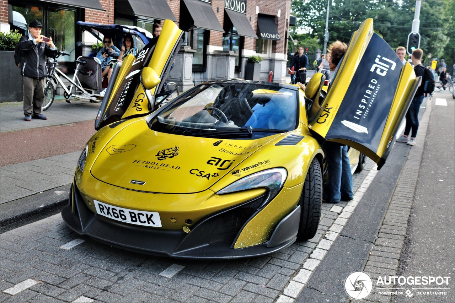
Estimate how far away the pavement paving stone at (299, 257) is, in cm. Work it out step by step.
Edge pixels: (288, 260), (308, 253)
Real size: about 17.0 cm
Size in pixels = sqrt((308 - 288)^2 + (260 - 253)^2) = 21 px
Focal length: about 450 px
Depth = focal length * real size / size in pixels = 450 * 17.0 / 21 = 364.3 cm
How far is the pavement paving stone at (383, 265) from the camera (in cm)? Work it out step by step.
Edge pixels: (366, 263), (397, 264)
Real size: about 24.5 cm
Size in pixels = sqrt((397 - 366)^2 + (264 - 263)^2) = 31 px
Depth = focal length * real size / size in pixels = 450 * 24.5 / 31 = 355.6 cm
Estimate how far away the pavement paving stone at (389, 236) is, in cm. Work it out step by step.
Edge pixels: (378, 237), (404, 237)
Real size: about 24.7 cm
Size in pixels = 404 - 378 = 26 px
Depth = focal length * real size / size in pixels = 450 * 24.7 / 26 = 427.5 cm
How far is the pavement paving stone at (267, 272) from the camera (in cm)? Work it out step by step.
Edge pixels: (257, 274), (280, 268)
Real size: about 17.9 cm
Size in pixels = sqrt((280 - 257)^2 + (274 - 268)^2) = 24 px
Depth = focal length * real size / size in pixels = 450 * 17.9 / 24 = 335.6 cm
